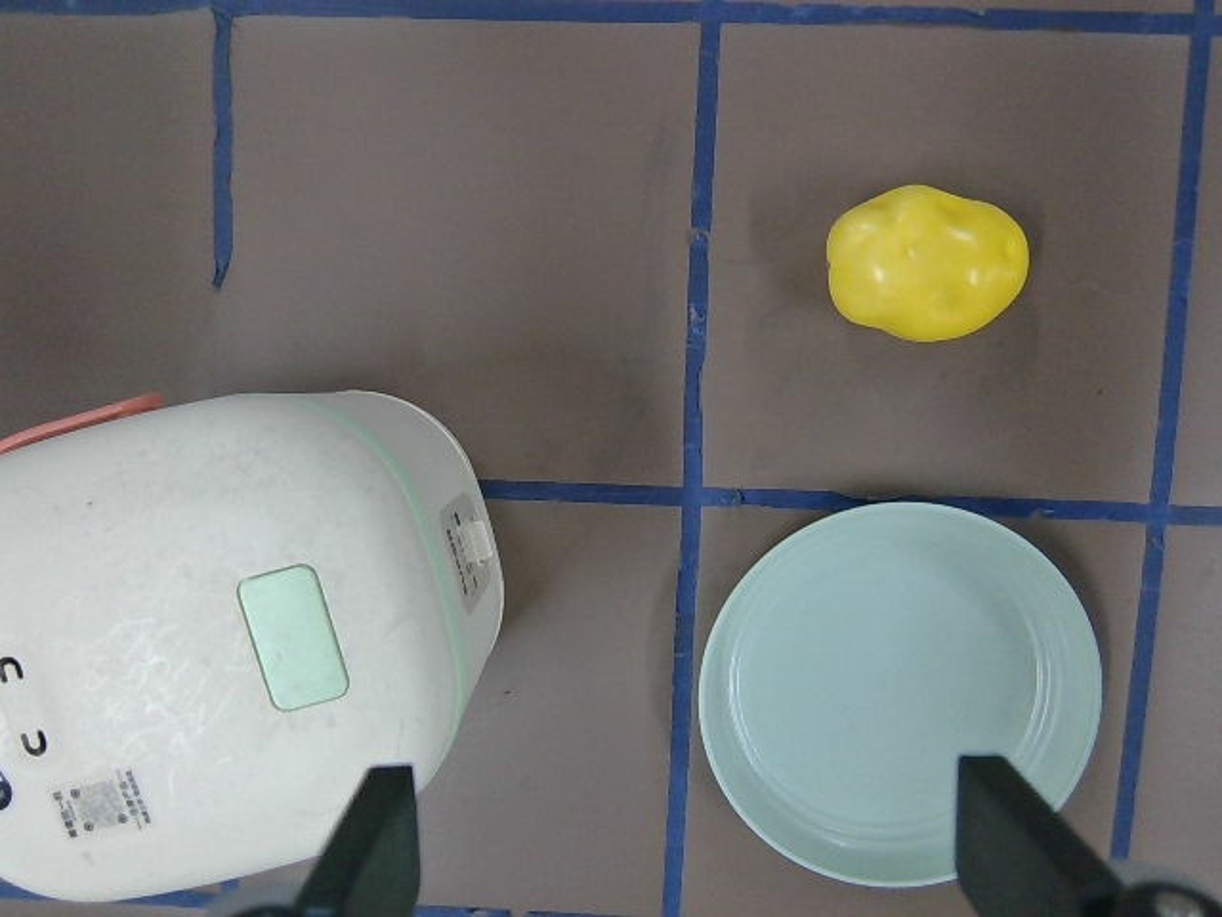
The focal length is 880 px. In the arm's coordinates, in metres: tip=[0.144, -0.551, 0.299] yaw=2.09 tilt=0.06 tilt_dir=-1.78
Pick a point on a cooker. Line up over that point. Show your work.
Cooker: pixel (230, 648)
Where the gripper would land: (667, 539)
Gap right in the image ≈ -0.141 m
Gap up in the image ≈ -0.006 m
Image right, in the arm's axes = (cos(yaw), sin(yaw)) = (cos(2.09), sin(2.09)) = (-0.496, 0.868)
Image up, in the arm's axes = (-sin(yaw), cos(yaw)) = (-0.868, -0.496)
Move = gap right × image right + gap up × image up = -0.141 × (-0.496, 0.868) + (-0.006) × (-0.868, -0.496) = (0.075, -0.119) m
New position = tip + move = (0.144, -0.551) + (0.075, -0.119) = (0.219, -0.670) m
Distance to move = √(0.075² + (-0.119)²) = 0.141 m
Already lined up (within 0.02 m)? 0.141 ≥ 0.02, so no
